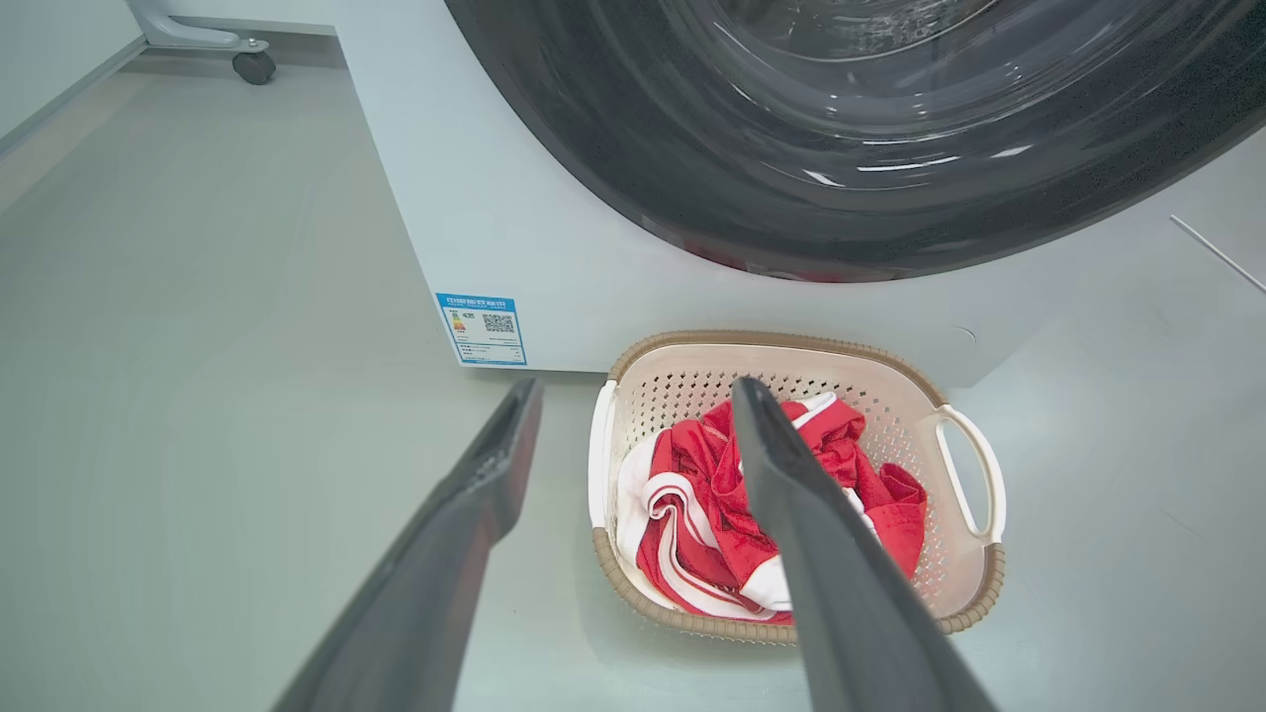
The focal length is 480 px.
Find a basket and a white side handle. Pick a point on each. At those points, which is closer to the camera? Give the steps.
Basket: pixel (675, 374), depth: about 45.2 cm
White side handle: pixel (947, 416), depth: about 41.0 cm
Compare the depths: 41.0 < 45.2
Answer: white side handle
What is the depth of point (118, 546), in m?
0.41
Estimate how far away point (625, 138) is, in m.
0.28
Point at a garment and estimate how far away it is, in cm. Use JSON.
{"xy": [696, 545], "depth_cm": 42.4}
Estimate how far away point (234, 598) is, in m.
0.40
